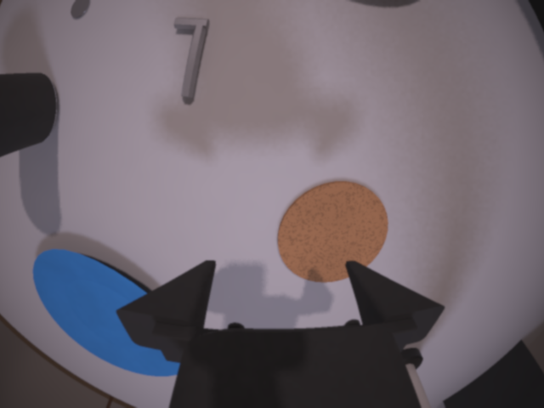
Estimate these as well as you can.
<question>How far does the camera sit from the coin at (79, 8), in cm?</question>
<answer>9.9 cm</answer>
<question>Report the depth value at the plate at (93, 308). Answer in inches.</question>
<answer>8.7 in</answer>
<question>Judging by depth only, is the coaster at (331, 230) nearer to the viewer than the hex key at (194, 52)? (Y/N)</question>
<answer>N</answer>
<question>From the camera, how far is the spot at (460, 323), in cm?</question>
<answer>27.3 cm</answer>
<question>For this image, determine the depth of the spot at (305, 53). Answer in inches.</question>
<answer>5.3 in</answer>
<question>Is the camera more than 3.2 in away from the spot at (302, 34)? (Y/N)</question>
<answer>Y</answer>
